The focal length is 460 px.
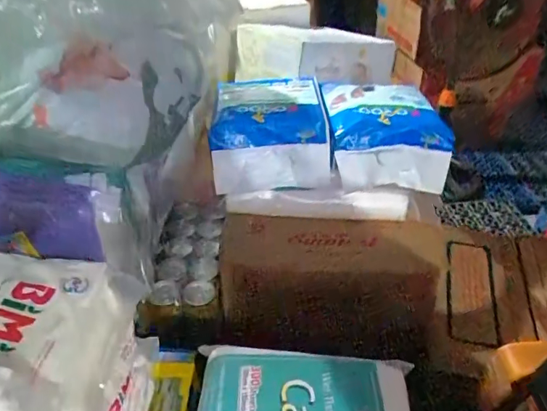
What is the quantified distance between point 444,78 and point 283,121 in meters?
1.199

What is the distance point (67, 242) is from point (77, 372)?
287 millimetres

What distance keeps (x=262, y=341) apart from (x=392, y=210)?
315 millimetres

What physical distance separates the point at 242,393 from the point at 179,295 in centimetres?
33.4

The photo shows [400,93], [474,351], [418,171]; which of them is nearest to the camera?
[418,171]

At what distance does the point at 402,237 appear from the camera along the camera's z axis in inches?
30.96

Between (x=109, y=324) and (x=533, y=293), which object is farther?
(x=533, y=293)

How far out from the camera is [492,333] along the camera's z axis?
2.912 feet

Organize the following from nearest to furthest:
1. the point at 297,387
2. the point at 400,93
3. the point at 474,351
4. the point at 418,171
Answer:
the point at 297,387
the point at 418,171
the point at 400,93
the point at 474,351

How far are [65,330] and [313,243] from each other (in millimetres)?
412

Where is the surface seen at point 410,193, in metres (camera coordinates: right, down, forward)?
(0.220, -0.019, 0.735)

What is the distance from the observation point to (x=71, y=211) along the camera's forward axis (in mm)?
609

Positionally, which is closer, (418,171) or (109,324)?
(109,324)

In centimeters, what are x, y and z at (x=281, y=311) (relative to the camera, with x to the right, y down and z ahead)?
(1.4, 18.1, 78.4)

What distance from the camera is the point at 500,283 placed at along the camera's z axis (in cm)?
91.1

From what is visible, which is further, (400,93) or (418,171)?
(400,93)

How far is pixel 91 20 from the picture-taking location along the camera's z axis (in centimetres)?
49.0

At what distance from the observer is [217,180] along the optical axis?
0.698m

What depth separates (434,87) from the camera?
159.5cm

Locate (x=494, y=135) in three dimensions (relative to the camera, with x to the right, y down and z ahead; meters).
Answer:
(0.808, -0.256, 1.679)

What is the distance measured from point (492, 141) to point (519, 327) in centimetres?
98.7

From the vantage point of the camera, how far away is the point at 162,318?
0.711 meters

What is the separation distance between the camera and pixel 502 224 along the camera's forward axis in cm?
158.4
